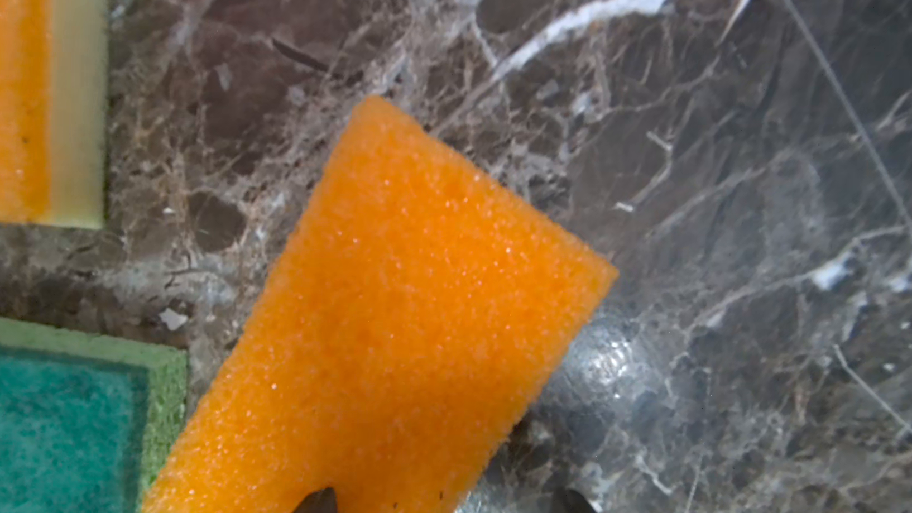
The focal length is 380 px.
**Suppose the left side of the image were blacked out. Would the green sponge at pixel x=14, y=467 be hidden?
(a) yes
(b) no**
a

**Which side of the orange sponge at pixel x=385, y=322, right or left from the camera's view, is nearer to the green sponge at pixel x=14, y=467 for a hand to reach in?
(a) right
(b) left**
b

